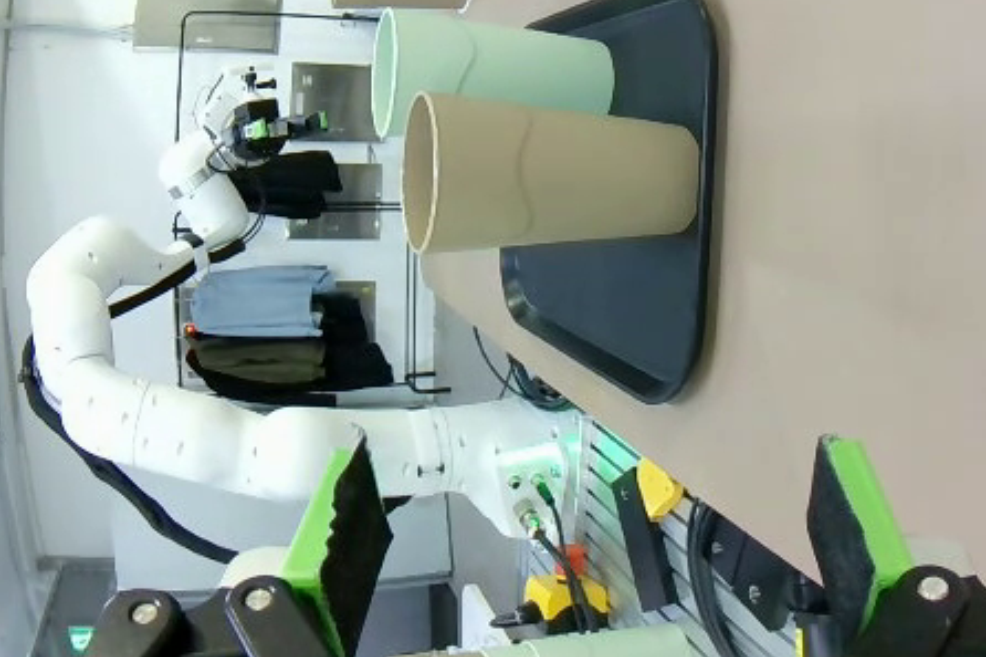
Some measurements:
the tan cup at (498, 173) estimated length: 16.9 centimetres
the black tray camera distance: 55.3 centimetres
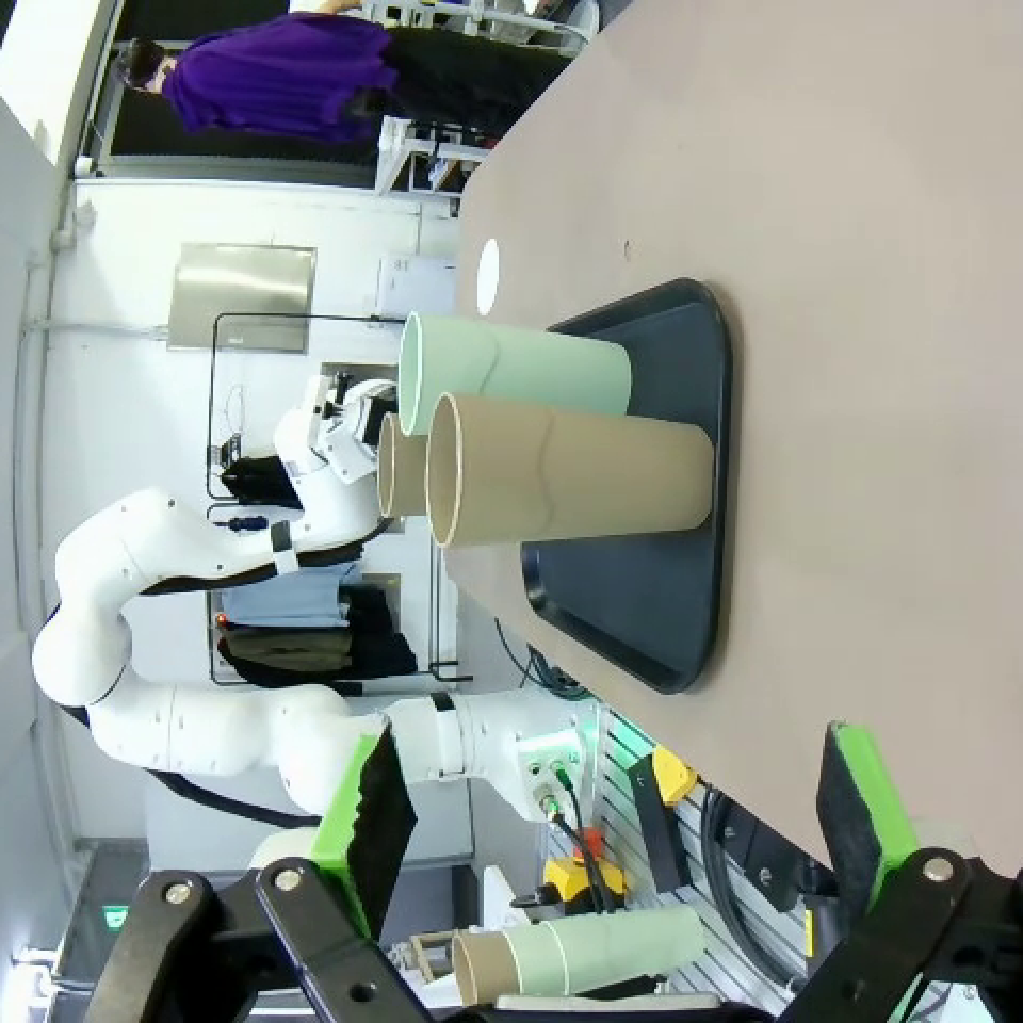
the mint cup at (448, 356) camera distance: 48.3 centimetres
